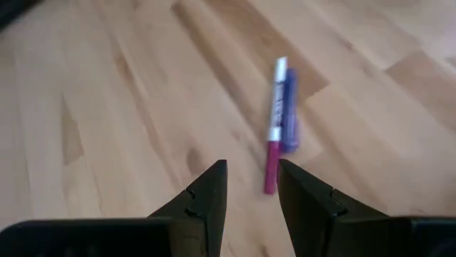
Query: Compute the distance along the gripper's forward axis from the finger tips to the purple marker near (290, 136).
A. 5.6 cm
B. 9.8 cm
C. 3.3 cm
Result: B
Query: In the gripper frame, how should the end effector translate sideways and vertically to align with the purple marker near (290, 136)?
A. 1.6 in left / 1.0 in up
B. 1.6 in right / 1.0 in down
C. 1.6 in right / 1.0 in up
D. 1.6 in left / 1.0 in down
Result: B
